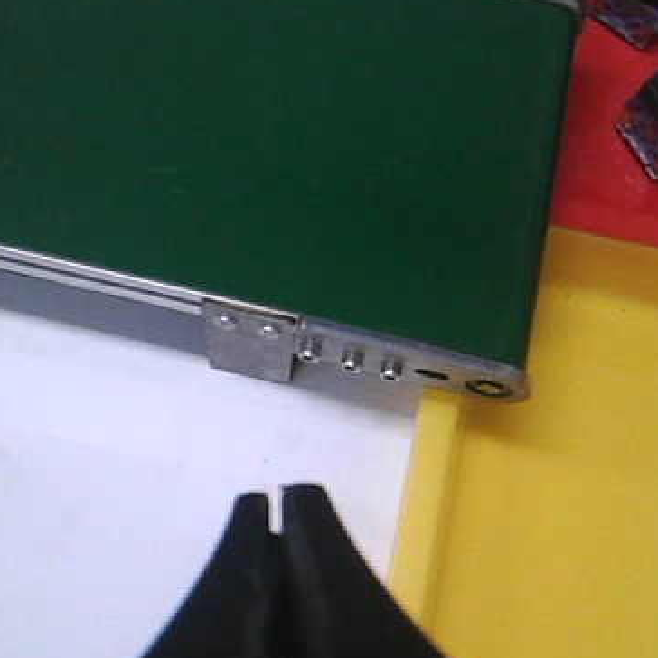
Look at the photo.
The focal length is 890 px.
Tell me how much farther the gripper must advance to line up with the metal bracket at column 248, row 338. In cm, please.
19.7 cm ahead.
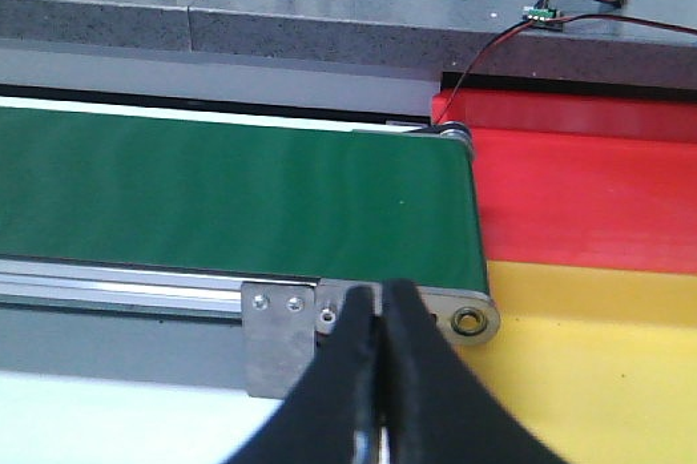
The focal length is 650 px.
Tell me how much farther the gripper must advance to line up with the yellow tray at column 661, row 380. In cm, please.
17.8 cm ahead.
